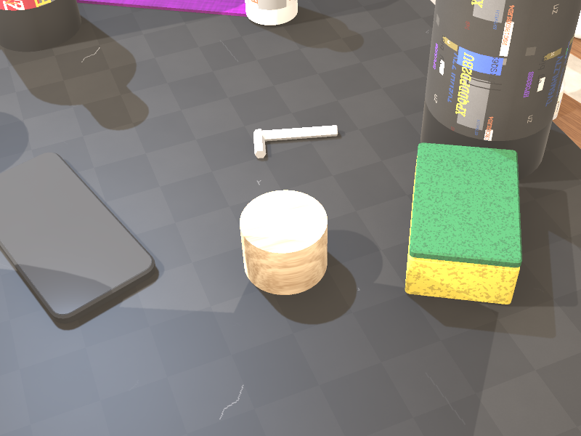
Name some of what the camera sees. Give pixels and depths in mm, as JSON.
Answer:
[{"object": "hex key", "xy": [289, 135], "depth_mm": 595}, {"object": "cylinder", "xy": [284, 242], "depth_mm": 475}]

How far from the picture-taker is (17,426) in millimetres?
439

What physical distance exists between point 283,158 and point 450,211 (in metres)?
0.147

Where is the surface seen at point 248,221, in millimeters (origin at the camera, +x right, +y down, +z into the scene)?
(-26, 2, 488)

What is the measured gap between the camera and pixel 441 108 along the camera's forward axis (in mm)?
537

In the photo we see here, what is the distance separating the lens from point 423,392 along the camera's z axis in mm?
446

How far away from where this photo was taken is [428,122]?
0.562 meters

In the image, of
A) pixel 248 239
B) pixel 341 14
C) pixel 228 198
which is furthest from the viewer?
pixel 341 14

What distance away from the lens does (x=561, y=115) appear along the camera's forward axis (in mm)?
2051

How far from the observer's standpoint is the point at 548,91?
1.681 ft

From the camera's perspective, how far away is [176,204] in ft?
1.821

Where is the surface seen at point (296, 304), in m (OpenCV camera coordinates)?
(0.004, 0.052, 0.492)

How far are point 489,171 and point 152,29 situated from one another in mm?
344

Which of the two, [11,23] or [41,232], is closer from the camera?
[41,232]

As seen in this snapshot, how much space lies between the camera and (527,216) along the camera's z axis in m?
0.537

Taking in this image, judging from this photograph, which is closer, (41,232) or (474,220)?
(474,220)

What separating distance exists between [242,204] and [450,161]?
142 mm

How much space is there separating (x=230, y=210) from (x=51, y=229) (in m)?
0.118
